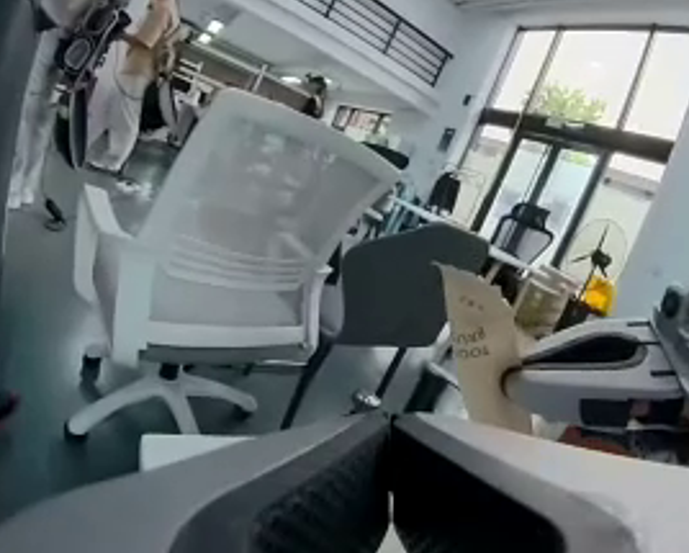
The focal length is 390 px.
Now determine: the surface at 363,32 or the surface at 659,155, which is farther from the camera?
the surface at 363,32

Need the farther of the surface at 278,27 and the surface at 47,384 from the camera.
the surface at 278,27

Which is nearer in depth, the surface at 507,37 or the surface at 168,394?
the surface at 168,394

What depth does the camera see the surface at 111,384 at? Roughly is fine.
1.0 meters

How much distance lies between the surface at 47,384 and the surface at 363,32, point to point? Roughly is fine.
5.9 meters

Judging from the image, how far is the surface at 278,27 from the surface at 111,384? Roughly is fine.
5.1 meters

